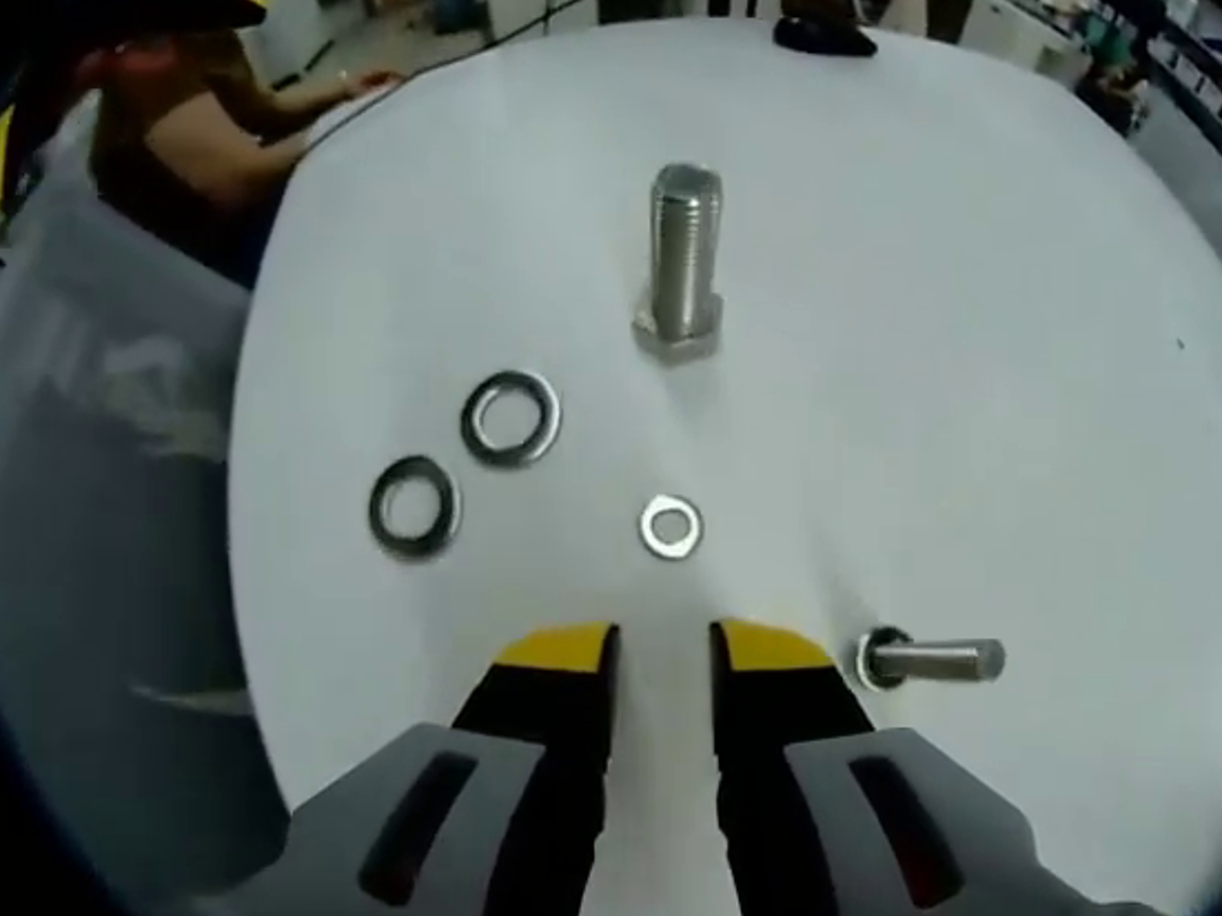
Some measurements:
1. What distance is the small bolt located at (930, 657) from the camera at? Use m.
0.086 m.
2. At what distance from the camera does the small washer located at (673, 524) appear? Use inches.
5.5 in.
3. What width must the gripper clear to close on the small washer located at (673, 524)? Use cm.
2.0 cm.
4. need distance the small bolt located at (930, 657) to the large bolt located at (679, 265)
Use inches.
4.9 in.
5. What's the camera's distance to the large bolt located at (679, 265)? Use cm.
13.0 cm.
